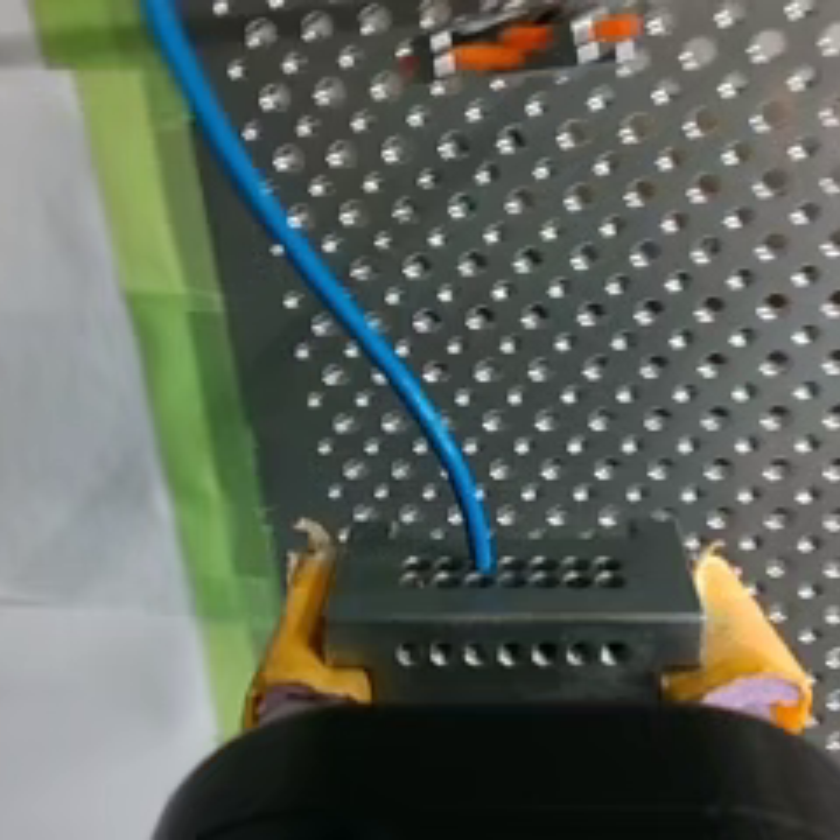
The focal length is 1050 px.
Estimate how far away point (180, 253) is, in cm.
38.9
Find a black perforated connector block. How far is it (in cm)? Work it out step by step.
Position in the image: (565, 628)
Edges: (326, 615), (697, 610)
Apparent size = √((697 - 326)² + (615 - 610)²) = 371 px
True size ≈ 4.2 cm
Distance from the camera = focal length · true size / apparent size = 1050 · 4.2 / 371 = 11.9 cm
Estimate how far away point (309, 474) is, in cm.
42.0
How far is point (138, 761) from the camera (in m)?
0.53
